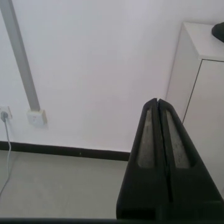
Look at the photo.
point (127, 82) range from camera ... 91.9 cm
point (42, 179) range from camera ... 114.5 cm
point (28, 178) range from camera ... 114.7 cm
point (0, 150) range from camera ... 127.0 cm
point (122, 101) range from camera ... 98.4 cm
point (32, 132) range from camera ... 117.8 cm
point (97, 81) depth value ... 93.5 cm
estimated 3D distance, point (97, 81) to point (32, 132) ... 51.1 cm
